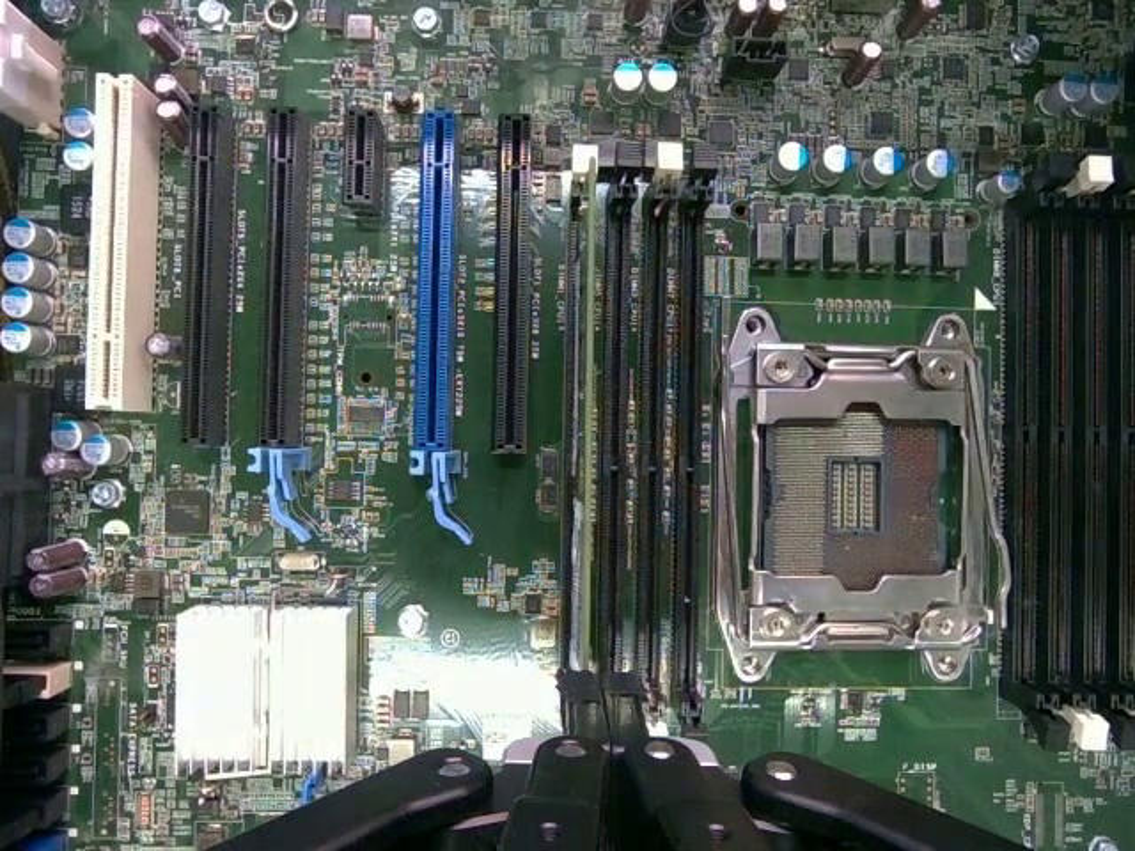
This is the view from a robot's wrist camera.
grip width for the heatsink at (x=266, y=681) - 4.6 centimeters
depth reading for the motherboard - 19.3 centimeters
